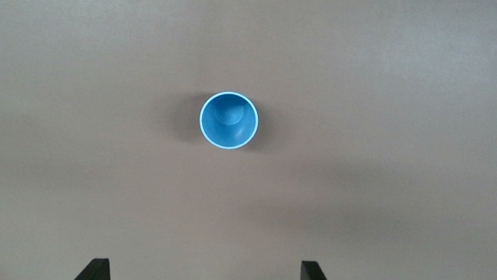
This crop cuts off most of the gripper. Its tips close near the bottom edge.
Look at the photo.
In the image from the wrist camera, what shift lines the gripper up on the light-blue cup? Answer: Right: 13 millimetres, up: 67 millimetres.
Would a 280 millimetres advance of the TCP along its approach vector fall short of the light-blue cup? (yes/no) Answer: Yes.
